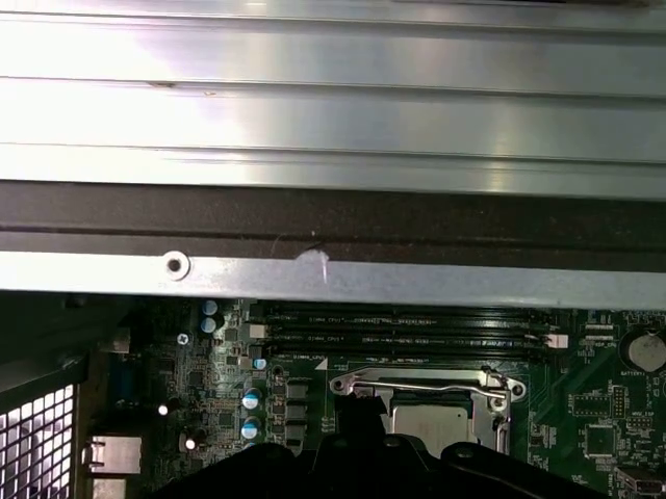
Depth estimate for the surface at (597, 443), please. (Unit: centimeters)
approx. 21.5 cm
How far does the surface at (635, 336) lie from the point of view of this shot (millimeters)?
approx. 213 mm
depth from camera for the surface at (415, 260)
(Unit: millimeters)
approx. 69 mm
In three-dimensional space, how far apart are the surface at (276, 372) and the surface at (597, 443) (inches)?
approx. 6.9 in
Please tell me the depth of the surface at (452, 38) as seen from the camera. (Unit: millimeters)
approx. 247 mm
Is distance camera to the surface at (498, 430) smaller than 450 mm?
yes
